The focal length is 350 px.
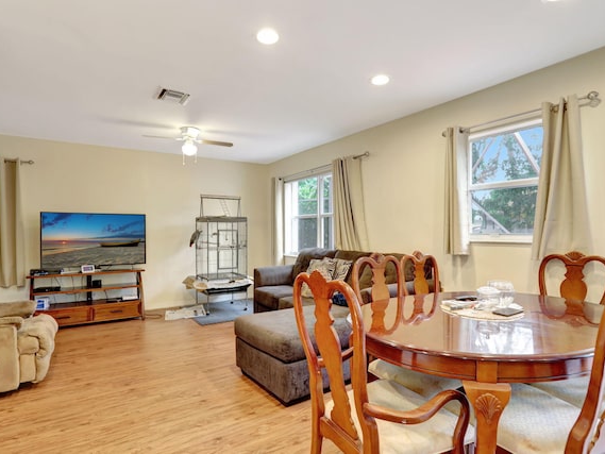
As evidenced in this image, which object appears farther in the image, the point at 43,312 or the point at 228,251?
the point at 228,251

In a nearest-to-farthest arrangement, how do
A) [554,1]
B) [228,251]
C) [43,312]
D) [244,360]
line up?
1. [554,1]
2. [244,360]
3. [43,312]
4. [228,251]

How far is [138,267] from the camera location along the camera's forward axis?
5.43 metres

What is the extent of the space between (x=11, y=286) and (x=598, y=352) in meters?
5.79

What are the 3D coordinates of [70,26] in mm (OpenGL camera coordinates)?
(-1401, 1216, -2133)

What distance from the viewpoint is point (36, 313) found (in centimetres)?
435

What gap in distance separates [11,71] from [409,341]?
11.2ft

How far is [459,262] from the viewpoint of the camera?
10.8 ft

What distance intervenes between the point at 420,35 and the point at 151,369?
11.2ft

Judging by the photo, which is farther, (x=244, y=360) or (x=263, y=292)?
(x=263, y=292)

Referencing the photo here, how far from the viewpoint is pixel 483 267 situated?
10.1 feet

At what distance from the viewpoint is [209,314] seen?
5.15 m

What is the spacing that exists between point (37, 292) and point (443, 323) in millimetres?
4942

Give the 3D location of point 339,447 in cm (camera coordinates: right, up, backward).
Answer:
(15, -85, -134)

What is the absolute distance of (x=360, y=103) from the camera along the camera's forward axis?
11.3ft

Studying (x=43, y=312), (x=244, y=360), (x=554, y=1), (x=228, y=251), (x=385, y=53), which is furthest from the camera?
(x=228, y=251)

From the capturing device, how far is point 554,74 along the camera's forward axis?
8.55ft

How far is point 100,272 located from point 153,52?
338 centimetres

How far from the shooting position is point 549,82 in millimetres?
2637

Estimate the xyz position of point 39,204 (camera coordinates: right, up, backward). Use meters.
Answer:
(-3.53, 0.30, -4.76)

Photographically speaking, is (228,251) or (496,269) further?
(228,251)

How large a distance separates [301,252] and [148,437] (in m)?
3.24

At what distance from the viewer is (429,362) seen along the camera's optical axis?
127 centimetres
